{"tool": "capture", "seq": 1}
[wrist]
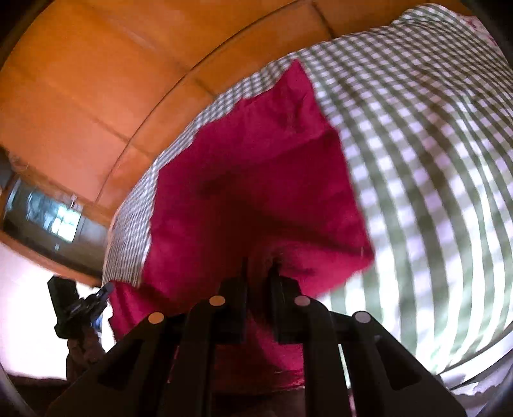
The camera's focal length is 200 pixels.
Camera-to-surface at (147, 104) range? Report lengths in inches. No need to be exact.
Around 21 in.
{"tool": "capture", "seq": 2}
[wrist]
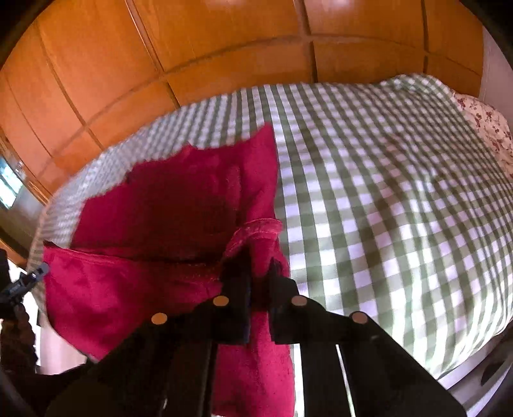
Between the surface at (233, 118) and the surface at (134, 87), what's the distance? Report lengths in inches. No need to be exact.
Around 15 in, point to point.
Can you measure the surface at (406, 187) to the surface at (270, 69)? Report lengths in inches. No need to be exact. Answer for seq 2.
Approximately 18 in.
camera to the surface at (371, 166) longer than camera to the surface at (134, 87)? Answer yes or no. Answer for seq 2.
No.
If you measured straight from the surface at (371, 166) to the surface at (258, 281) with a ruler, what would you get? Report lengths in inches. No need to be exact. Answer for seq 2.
They're about 9 in apart.
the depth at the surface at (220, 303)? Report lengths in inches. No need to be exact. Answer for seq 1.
Its depth is about 3 in.
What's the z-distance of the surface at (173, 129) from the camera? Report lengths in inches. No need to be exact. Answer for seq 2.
17 in or so.
